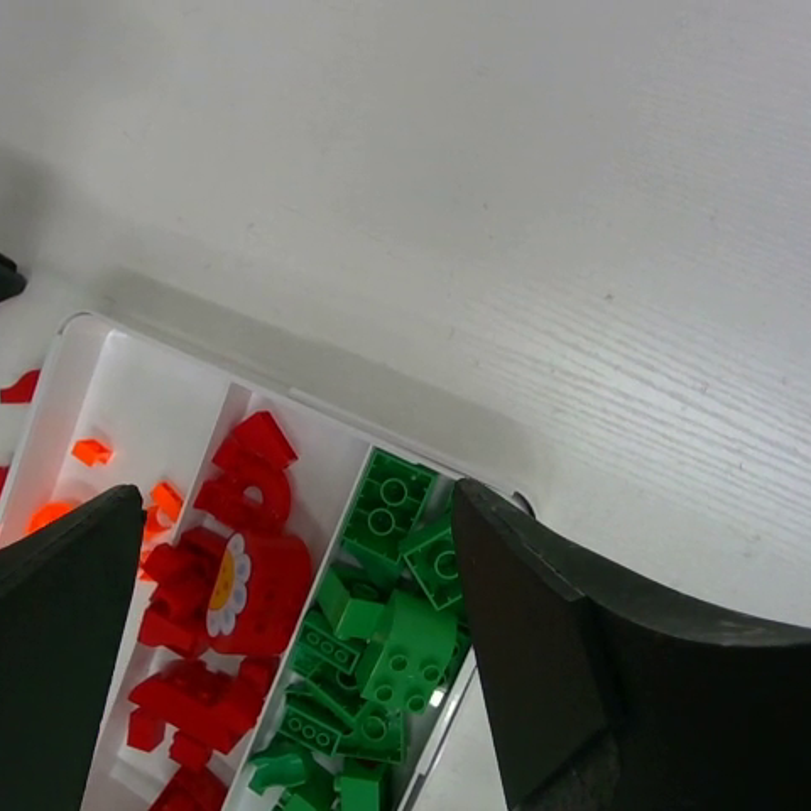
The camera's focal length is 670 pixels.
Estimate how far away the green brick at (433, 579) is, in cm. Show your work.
Actual size: about 3.7 cm
Edges: (425, 528), (438, 609)
Apparent size = sqrt((438 - 425)^2 + (609 - 528)^2) = 82 px
Depth = focal length * actual size / apparent size = 670 * 3.7 / 82 = 30.2 cm
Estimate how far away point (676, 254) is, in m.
0.31
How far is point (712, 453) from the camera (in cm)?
31.0
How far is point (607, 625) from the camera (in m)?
0.07
